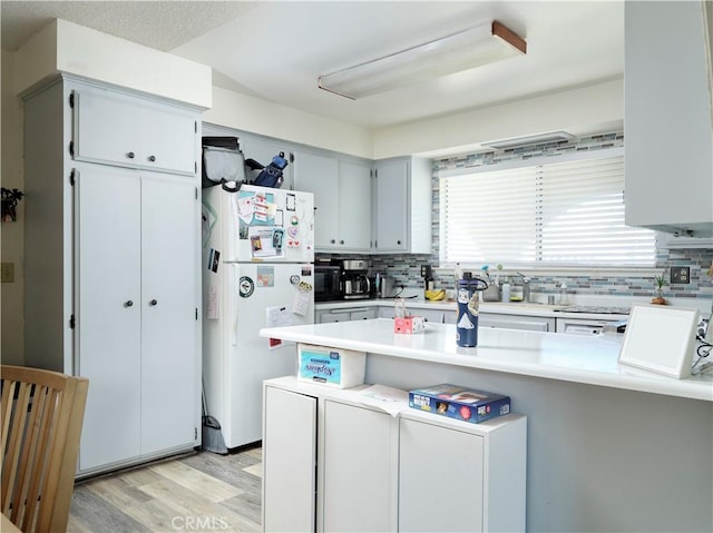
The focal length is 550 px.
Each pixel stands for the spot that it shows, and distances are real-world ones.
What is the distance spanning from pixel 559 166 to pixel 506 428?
3.34 meters

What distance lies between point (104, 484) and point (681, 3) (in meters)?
3.37

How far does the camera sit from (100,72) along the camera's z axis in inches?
122

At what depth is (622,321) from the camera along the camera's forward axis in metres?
3.56

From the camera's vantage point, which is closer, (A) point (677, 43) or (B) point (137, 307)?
(A) point (677, 43)

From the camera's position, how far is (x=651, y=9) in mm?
1474

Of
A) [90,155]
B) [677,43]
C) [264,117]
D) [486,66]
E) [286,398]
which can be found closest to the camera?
[677,43]

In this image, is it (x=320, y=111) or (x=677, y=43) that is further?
(x=320, y=111)

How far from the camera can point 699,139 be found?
4.57ft

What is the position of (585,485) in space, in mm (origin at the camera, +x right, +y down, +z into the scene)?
(734, 703, 1769)

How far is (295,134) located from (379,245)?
1.35 m

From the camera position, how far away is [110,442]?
317cm

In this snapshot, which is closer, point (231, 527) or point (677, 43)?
point (677, 43)

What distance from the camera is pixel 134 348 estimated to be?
3.28 meters

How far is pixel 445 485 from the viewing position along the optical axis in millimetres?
1791

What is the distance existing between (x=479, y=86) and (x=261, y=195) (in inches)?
70.0

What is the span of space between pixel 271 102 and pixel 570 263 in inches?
109

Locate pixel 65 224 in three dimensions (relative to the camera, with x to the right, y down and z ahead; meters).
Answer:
(-1.59, -0.23, 3.01)

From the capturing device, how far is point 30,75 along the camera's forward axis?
10.4 ft

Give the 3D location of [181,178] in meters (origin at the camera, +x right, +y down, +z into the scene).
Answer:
(-1.12, -0.56, 3.51)

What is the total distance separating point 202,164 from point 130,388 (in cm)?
150

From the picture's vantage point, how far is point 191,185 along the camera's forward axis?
3564 millimetres

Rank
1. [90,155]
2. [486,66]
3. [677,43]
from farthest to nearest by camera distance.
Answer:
[486,66]
[90,155]
[677,43]
